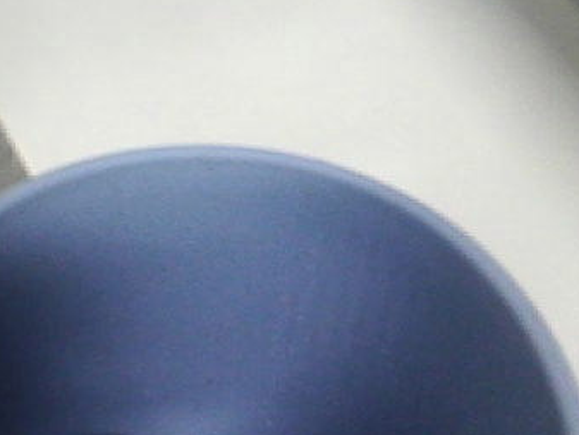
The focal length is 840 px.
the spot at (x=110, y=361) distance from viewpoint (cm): 13
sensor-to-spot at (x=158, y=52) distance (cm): 42
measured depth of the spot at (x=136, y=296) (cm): 13
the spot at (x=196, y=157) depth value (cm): 12
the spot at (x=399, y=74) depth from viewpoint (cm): 36
